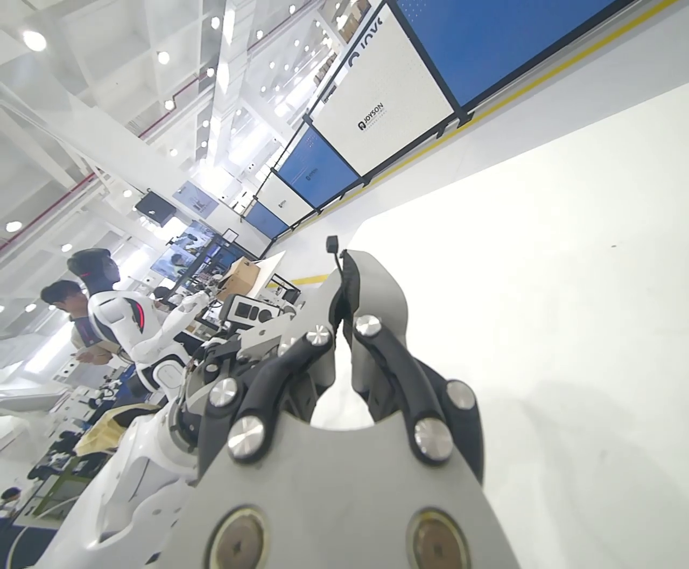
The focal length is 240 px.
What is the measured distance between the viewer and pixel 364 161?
3005 millimetres

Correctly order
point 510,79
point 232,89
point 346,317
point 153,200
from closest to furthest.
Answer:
point 346,317 → point 510,79 → point 153,200 → point 232,89

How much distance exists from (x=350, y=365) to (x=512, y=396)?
9.68 inches

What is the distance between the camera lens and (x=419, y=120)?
2380mm

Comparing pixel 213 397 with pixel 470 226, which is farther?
pixel 470 226

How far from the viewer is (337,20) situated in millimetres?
4573

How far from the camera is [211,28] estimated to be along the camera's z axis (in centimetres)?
381.4

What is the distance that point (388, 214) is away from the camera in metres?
0.634

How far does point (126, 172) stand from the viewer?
3.301 m

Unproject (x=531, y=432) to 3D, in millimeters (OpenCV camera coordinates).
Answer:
(139, 135, 196)

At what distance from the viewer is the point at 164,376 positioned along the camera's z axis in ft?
3.927

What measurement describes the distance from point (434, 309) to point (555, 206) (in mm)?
200

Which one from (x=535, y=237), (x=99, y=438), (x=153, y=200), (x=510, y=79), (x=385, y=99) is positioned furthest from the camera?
(x=153, y=200)

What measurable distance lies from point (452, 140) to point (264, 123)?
455.9cm

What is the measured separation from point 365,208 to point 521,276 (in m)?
2.607

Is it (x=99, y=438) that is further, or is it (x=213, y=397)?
(x=99, y=438)

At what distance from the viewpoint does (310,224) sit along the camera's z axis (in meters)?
4.124

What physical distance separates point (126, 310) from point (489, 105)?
2.859 meters

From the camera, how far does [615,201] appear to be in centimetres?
24.9

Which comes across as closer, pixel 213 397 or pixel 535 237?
pixel 213 397

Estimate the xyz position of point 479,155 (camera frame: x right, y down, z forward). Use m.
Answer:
(0.876, -0.821, 1.762)

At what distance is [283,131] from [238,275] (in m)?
4.746

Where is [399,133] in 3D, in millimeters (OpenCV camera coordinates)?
(417, -1429, 2557)
